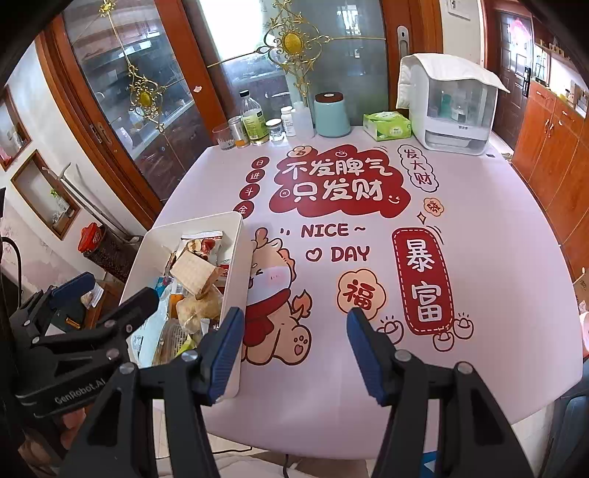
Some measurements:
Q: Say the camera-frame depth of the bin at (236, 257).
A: Approximately 34.1 cm.
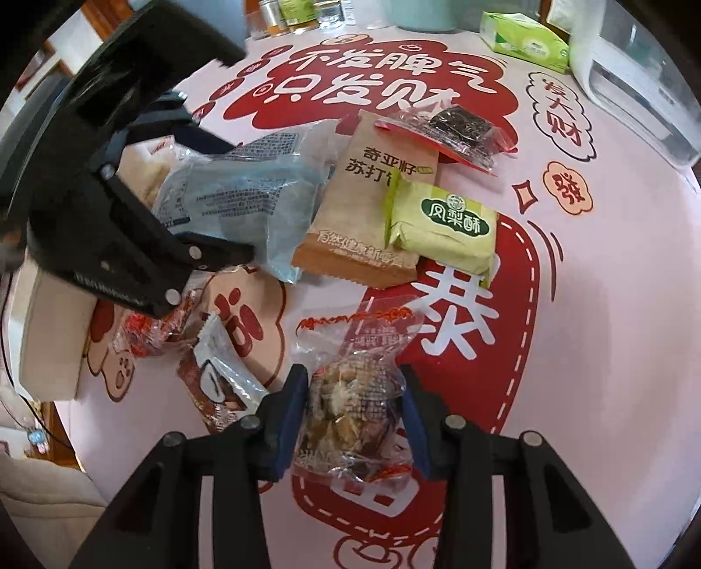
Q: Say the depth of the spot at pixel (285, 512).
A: Approximately 11.6 cm.
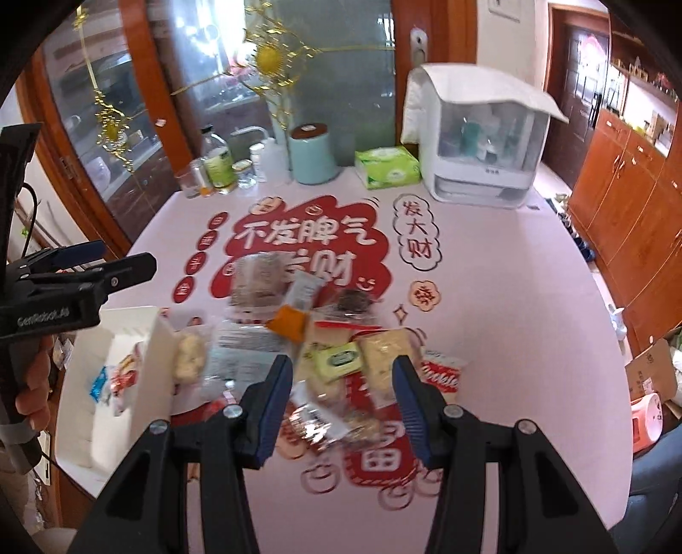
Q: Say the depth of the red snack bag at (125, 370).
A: Approximately 29.2 cm.
